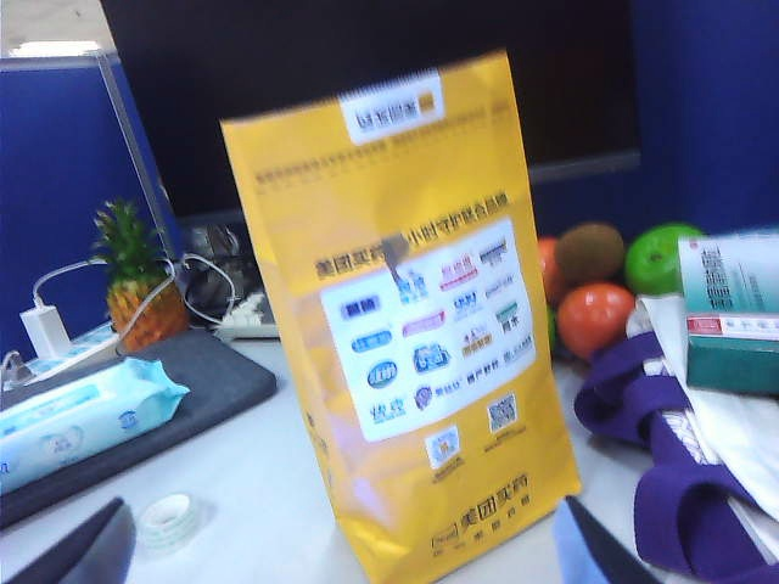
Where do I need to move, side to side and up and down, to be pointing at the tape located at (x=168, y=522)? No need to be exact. Left: 0.17 m, then down: 0.30 m.
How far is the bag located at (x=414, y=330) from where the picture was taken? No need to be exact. 0.27 m.
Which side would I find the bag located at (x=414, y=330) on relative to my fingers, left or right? Right.
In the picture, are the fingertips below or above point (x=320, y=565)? Above.
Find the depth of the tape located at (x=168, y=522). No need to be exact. 0.43 m.
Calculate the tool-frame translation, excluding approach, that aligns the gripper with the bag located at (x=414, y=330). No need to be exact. Right: 0.01 m, then down: 0.08 m.
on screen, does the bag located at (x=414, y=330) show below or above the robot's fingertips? Above.
